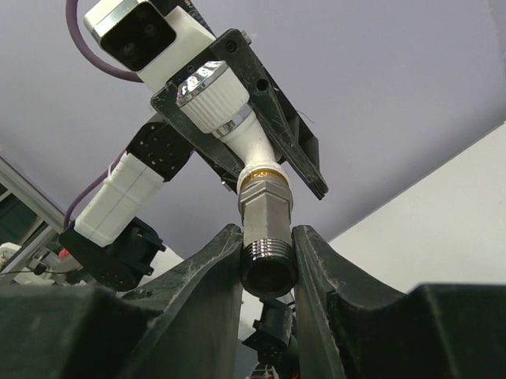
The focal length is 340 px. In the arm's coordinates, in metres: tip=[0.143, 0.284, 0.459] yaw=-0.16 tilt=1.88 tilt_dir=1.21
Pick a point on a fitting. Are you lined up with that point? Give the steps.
Fitting: at (266, 229)
Where the gripper would land if it went straight down: (268, 229)
Gap right in the picture ~ 0.007 m
Gap up in the picture ~ -0.018 m
Picture right, in the arm's axes = (cos(yaw), sin(yaw)) = (cos(-0.16), sin(-0.16)) = (0.987, -0.159)
Picture up, in the arm's axes = (-sin(yaw), cos(yaw)) = (0.159, 0.987)
Move = gap right * picture right + gap up * picture up = 0.007 * (0.987, -0.159) + (-0.018) * (0.159, 0.987) = (0.004, -0.019) m
Goal = tip + move = (0.143, 0.284) + (0.004, -0.019) = (0.147, 0.265) m
Length of the move = sqrt(0.004**2 + (-0.019)**2) = 0.019 m
Lined up (within 0.02 m)? 0.019 < 0.02, so yes
